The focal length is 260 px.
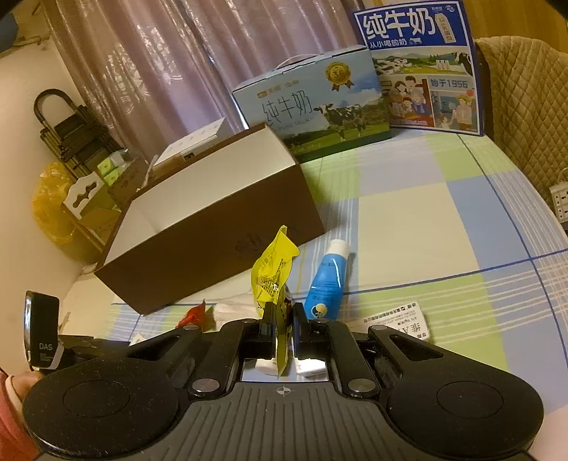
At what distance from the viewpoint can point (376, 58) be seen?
1.371ft

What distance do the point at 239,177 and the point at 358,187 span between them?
25.8 cm

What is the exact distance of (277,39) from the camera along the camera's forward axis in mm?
1104

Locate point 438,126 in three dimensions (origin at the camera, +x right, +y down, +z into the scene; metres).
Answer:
(0.324, -0.250, 0.445)

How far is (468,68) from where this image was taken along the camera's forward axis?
1.013 ft

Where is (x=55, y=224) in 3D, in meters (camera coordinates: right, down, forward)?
(-1.344, -0.126, 1.133)

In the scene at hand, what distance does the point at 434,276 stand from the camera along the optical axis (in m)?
0.265

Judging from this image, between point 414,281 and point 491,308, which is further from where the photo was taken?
point 414,281

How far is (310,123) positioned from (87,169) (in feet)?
5.608

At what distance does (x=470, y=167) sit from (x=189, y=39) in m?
1.489

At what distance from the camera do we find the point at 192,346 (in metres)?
0.078

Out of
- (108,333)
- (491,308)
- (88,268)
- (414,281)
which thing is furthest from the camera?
(88,268)

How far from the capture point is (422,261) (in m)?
0.285

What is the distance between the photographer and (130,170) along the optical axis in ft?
3.869

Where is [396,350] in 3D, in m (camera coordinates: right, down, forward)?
(0.034, 0.032, 0.071)

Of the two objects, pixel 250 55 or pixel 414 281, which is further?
pixel 250 55

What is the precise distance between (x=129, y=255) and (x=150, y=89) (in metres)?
1.546

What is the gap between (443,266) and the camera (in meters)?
0.268

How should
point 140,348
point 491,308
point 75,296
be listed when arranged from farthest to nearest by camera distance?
point 75,296
point 491,308
point 140,348

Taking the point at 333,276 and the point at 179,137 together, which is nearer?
the point at 333,276

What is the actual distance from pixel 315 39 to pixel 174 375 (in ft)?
4.811

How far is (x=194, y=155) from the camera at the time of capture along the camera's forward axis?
1.777 feet

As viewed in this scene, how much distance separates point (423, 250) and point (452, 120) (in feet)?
1.092
